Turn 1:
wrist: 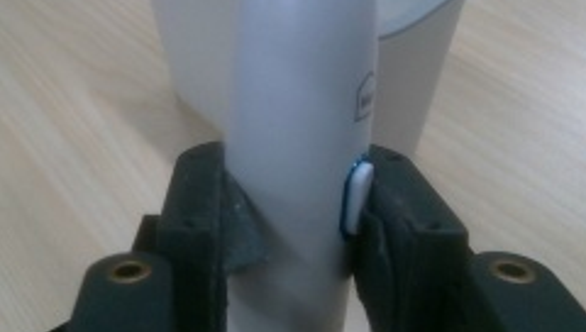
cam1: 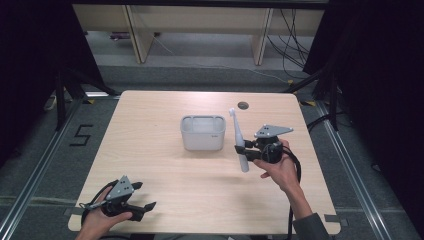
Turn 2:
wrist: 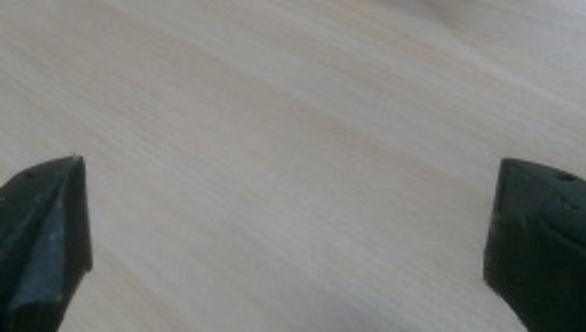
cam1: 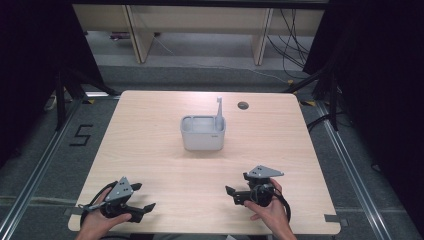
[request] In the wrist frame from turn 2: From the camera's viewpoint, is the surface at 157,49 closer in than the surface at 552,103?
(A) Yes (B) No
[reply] (B) No
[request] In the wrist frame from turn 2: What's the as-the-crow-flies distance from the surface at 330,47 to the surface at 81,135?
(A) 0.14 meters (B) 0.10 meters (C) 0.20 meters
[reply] (B) 0.10 meters
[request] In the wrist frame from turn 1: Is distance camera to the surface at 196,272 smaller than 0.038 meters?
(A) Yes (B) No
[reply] (B) No
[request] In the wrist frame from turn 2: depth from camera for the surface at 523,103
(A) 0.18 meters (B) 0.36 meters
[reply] (A) 0.18 meters
